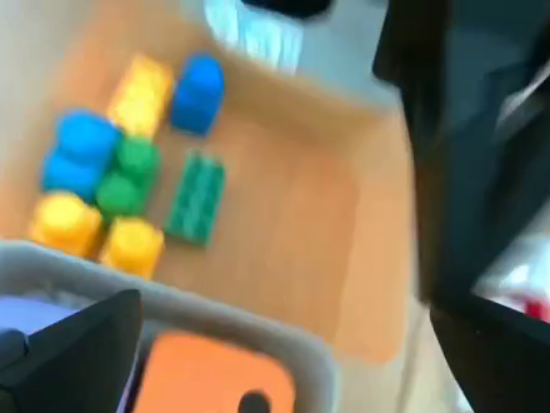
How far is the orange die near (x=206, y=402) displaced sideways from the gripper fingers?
Left 1.1 inches

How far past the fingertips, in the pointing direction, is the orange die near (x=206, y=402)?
1.8 inches

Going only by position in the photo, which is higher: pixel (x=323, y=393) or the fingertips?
The fingertips

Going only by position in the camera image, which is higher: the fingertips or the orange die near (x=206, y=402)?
The fingertips

